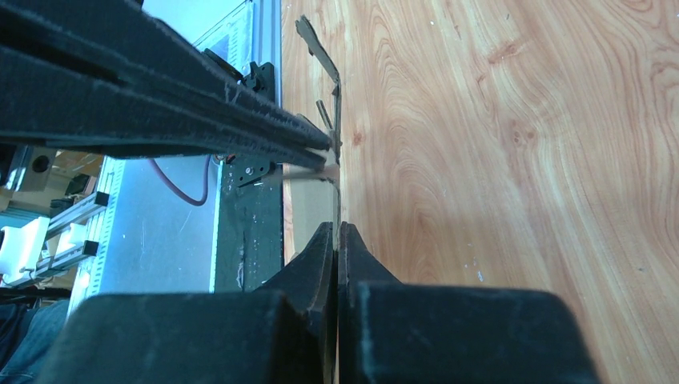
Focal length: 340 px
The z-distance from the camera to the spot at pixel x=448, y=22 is 37.3 cm.
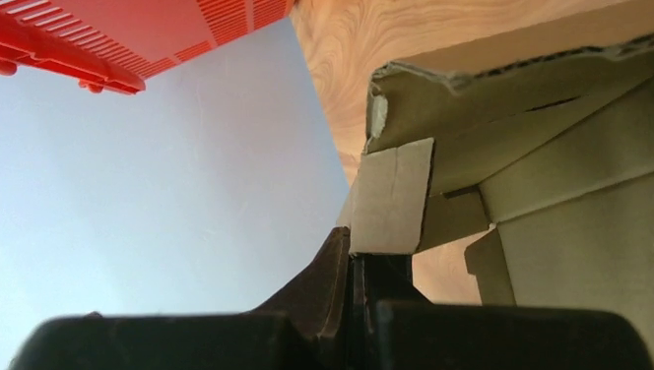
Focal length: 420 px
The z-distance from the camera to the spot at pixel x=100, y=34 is 33.9 cm.
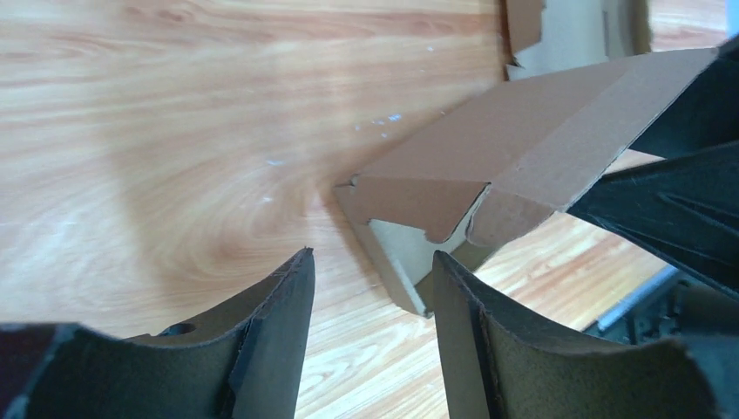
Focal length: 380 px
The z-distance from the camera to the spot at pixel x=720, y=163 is 12.9 cm.
